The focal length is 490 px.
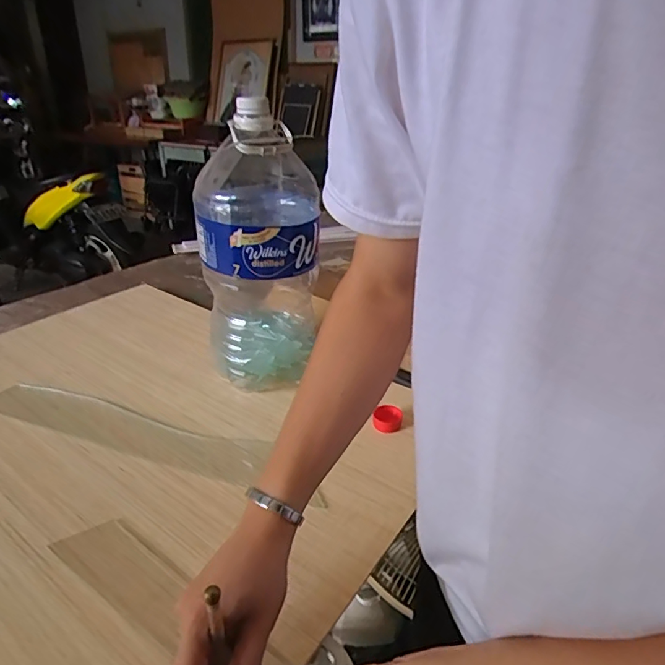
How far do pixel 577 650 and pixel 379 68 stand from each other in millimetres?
337

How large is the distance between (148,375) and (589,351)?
2.326 ft

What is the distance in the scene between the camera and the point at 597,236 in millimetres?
184

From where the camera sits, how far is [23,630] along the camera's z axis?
0.429 m

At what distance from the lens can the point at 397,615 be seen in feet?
2.997

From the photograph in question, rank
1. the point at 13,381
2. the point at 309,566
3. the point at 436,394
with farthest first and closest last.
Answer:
1. the point at 13,381
2. the point at 309,566
3. the point at 436,394

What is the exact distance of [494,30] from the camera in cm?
20.2

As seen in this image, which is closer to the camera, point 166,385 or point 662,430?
point 662,430

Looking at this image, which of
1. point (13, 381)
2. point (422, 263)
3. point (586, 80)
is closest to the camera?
point (586, 80)

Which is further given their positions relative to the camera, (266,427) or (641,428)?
(266,427)

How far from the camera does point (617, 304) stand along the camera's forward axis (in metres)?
0.186

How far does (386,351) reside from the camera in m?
0.439

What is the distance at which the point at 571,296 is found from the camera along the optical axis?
19.8 cm

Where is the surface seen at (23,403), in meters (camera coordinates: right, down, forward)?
(-0.450, 0.103, 0.708)

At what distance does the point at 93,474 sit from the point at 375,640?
0.608m

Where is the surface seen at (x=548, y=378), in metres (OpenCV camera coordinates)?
(0.096, 0.021, 0.216)

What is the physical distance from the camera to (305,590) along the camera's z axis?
45.8 centimetres

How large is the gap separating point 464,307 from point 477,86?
0.352ft

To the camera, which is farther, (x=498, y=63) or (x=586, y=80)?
(x=498, y=63)

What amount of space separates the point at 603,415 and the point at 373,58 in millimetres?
210

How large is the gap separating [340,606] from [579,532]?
0.289 m

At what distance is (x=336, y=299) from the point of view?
445mm

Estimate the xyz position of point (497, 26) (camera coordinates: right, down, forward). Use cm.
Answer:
(6.8, -12.6, 20.1)
